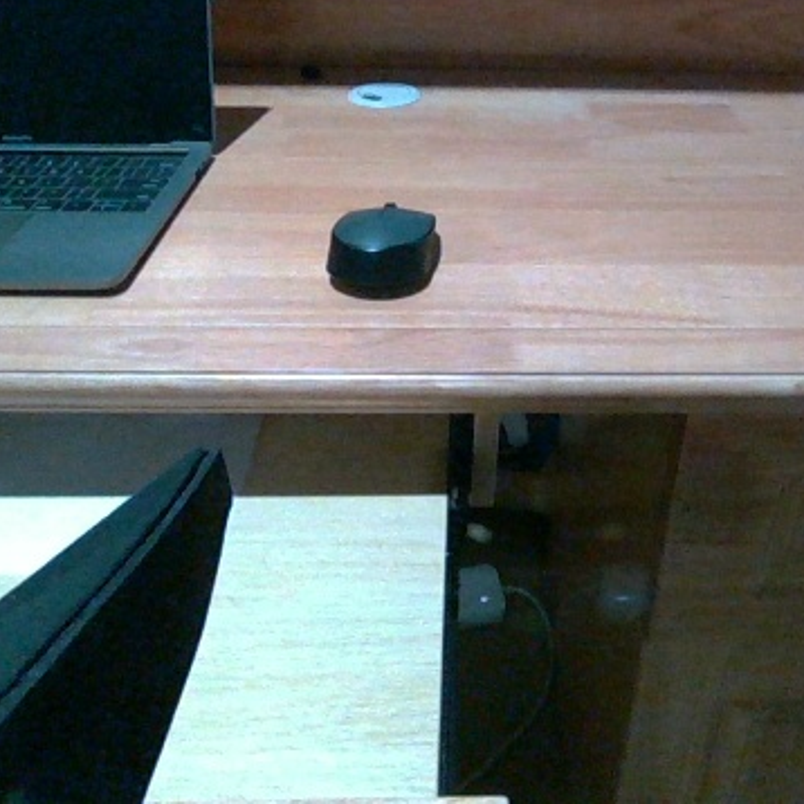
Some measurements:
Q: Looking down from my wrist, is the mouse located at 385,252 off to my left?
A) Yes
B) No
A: A
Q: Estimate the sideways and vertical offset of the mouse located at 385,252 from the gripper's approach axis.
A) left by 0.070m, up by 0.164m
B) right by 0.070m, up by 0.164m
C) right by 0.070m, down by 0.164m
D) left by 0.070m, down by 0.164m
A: D
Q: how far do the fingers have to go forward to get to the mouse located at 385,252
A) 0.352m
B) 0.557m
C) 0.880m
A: A
